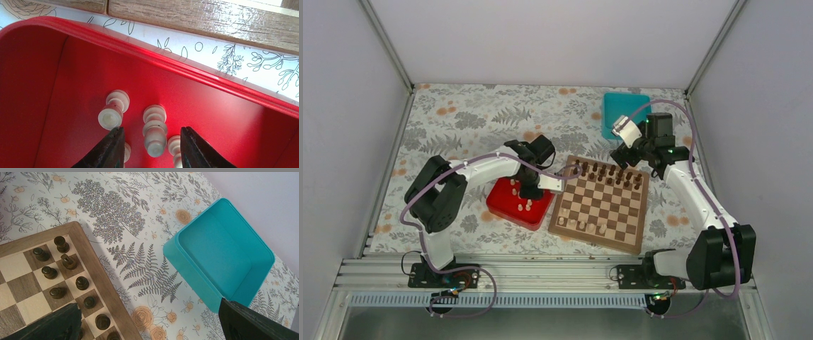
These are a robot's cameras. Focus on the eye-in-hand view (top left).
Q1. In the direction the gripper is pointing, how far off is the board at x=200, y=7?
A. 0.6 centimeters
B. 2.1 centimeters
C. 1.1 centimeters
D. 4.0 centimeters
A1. B

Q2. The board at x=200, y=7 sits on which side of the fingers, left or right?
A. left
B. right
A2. B

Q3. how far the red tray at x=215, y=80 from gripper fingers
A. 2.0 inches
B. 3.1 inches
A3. A

